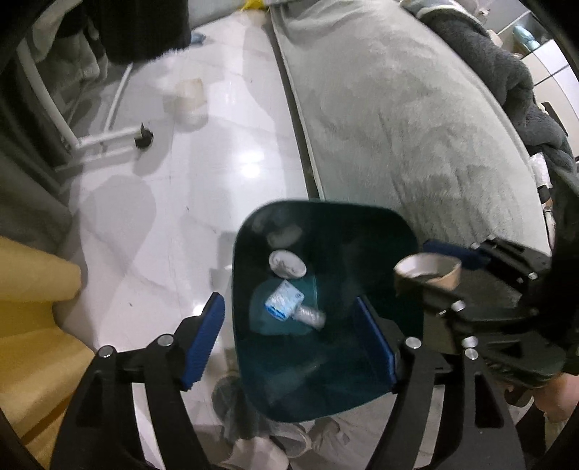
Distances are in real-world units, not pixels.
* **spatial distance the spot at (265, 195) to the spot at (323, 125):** 207 millimetres.
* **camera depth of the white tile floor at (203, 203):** 462 millimetres.
